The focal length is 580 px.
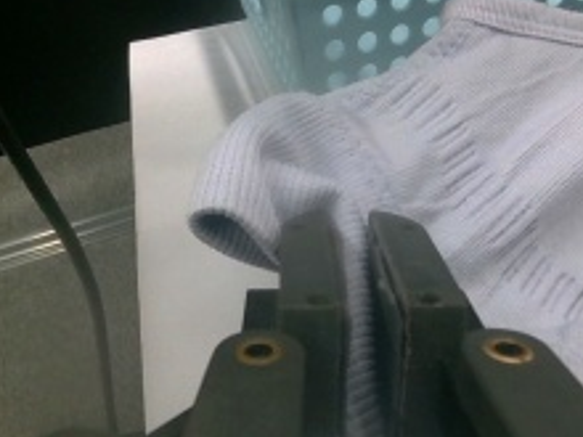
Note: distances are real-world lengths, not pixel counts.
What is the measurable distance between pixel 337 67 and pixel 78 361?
1.101 meters

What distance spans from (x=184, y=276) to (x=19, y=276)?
4.308 feet

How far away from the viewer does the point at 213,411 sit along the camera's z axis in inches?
2.41

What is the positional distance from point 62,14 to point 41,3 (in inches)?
1.90

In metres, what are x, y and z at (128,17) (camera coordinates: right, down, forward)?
(-0.388, -0.480, 1.377)

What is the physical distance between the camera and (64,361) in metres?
1.193

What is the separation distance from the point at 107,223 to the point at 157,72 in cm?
115.7

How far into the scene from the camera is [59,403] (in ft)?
3.684

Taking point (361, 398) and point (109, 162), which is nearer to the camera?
point (361, 398)

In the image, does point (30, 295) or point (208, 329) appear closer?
point (208, 329)

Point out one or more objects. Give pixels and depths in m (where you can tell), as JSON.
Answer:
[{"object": "black cable", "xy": [19, 160]}, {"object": "ribbed hem", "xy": [274, 162], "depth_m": 0.131}]

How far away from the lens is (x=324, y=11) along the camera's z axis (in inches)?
9.35

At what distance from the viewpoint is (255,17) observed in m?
0.344

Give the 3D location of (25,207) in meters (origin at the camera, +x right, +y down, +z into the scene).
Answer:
(-0.736, -0.029, 1.594)

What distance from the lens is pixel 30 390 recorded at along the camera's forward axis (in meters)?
1.153

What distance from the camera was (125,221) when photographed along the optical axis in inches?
57.28

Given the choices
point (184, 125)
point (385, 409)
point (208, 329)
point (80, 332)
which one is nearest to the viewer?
point (385, 409)

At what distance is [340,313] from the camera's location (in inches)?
3.11
